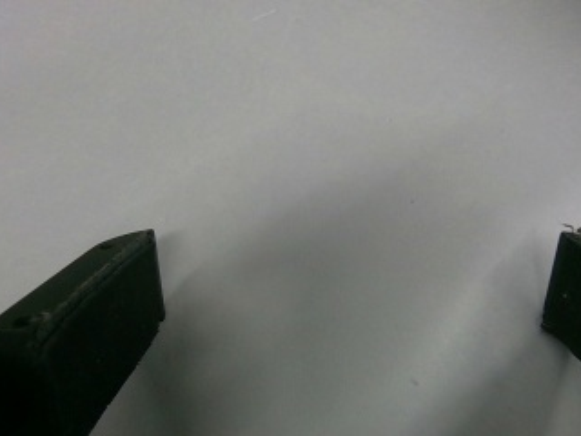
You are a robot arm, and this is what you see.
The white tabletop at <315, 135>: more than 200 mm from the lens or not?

no

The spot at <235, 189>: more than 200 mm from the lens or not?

no

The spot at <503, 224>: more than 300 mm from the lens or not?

no

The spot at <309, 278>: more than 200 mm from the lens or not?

no

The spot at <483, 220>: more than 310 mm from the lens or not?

no

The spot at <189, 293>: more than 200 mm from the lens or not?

no

